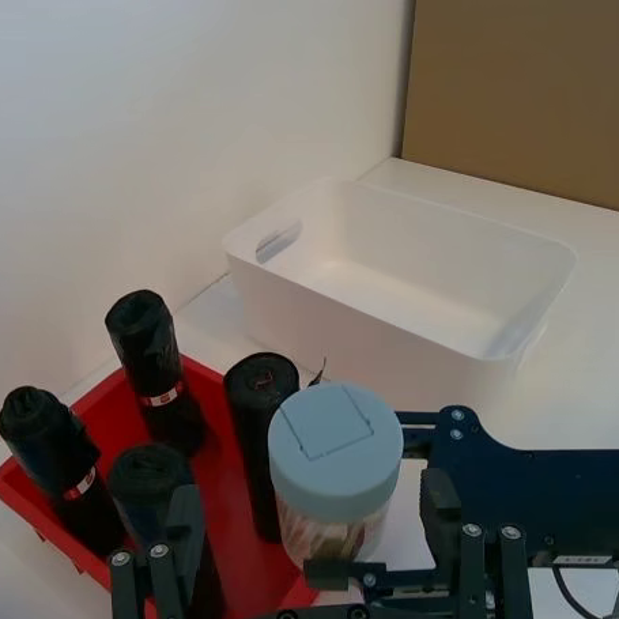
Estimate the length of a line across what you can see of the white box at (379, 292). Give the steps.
Real size ~ 30.1 cm
Edges: (225, 241), (532, 343)
Size in the image = sqrt((532 - 225)**2 + (343 - 241)**2) = 324 px
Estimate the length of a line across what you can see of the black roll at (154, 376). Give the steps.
Real size ~ 4.0 cm
Edges: (131, 386), (182, 365)
Size in the image = sqrt((182 - 131)**2 + (386 - 365)**2) = 55 px
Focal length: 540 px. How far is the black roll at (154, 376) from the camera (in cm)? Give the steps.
Depth = focal length * real size / size in the image = 540 * 4.0 / 55 = 39.3 cm
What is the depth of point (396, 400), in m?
0.483
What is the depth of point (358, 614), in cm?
13.0
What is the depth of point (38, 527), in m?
0.358
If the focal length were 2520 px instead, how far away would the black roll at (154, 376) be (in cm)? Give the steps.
Depth = focal length * real size / size in the image = 2520 * 4.0 / 55 = 183.3 cm
